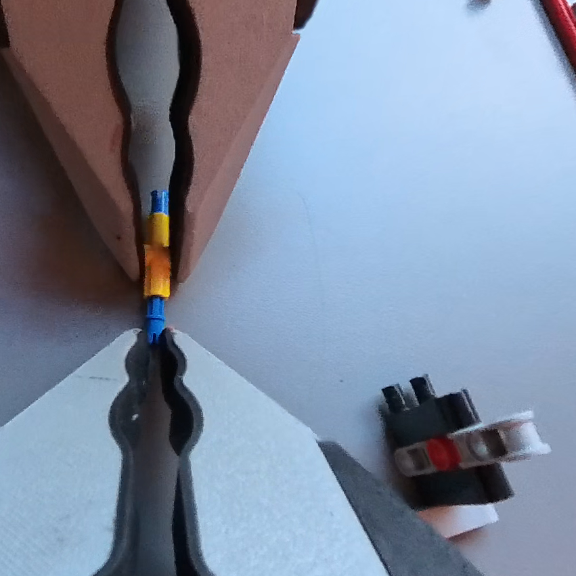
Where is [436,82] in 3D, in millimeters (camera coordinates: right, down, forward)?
(42, -61, 204)

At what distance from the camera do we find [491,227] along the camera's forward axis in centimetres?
18.6

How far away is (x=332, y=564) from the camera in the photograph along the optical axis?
2.81 inches

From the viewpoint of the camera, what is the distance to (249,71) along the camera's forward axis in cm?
13.1

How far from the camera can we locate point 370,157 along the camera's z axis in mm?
189

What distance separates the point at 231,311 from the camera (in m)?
0.159

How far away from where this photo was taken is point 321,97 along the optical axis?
0.195m

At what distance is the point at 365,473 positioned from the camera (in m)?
0.090

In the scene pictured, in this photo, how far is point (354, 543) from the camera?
0.248ft

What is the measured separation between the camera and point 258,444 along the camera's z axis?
3.67 inches
